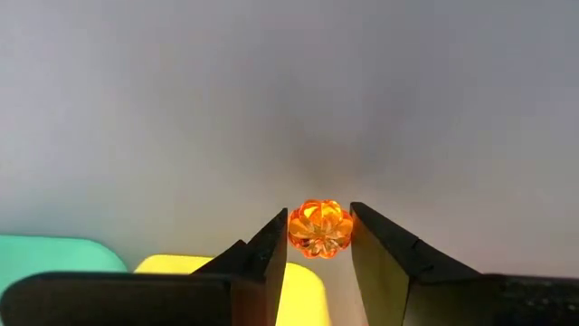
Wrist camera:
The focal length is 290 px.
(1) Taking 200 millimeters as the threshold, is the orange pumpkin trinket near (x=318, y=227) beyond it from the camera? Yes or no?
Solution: No
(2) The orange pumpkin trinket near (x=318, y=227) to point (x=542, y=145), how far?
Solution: 76 millimeters
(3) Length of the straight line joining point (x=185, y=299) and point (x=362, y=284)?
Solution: 70 millimeters
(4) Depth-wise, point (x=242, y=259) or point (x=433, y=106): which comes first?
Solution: Point (x=242, y=259)
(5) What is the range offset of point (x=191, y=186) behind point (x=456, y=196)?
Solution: 25 millimeters
